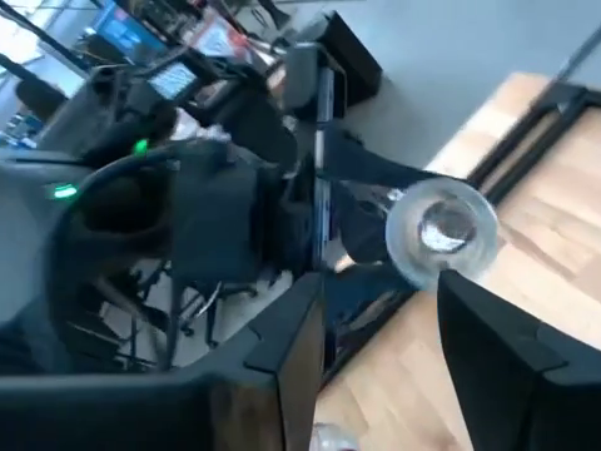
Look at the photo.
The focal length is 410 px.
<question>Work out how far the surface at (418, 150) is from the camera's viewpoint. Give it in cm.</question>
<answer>209.6 cm</answer>
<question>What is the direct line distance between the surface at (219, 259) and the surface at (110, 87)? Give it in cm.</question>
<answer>13.5 cm</answer>
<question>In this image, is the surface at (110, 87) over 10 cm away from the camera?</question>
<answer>yes</answer>
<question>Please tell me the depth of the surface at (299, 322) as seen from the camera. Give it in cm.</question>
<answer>7.7 cm</answer>
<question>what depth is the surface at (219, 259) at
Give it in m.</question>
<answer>0.184 m</answer>
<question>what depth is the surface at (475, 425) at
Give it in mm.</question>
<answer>81 mm</answer>
